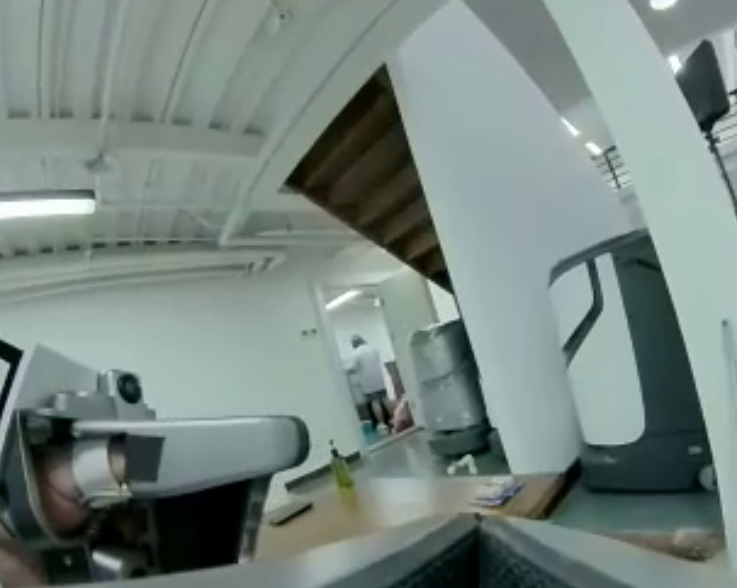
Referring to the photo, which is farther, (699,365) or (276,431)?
(699,365)

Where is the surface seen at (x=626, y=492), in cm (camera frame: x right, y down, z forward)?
(101.6, 82.1, 111.3)

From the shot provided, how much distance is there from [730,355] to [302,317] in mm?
3912

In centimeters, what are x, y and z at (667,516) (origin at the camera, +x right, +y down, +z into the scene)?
(99.3, 78.0, 84.3)

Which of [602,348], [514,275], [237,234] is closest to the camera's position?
[602,348]

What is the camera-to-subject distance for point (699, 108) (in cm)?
102.5

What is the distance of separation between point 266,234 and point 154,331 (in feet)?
4.393

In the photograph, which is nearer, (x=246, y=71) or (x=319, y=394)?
(x=246, y=71)

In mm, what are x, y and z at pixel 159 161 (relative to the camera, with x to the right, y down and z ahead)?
(-1446, -895, 2464)

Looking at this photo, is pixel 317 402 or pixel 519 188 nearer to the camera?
pixel 519 188

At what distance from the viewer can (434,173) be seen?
1585 millimetres

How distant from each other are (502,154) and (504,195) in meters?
0.329

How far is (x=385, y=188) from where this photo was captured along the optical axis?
281.4cm

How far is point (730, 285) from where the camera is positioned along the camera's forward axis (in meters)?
0.557

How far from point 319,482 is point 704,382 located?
11.660 ft

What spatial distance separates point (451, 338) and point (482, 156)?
1.397 meters

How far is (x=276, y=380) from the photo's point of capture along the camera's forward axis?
3761mm

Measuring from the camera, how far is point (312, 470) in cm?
362.8

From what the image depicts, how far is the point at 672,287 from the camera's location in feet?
2.194

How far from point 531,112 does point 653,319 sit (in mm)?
2231

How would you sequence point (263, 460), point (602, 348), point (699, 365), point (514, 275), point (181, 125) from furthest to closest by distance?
point (181, 125) → point (514, 275) → point (602, 348) → point (699, 365) → point (263, 460)

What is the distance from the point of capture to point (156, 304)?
3408 mm

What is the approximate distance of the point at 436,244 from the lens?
307.5cm
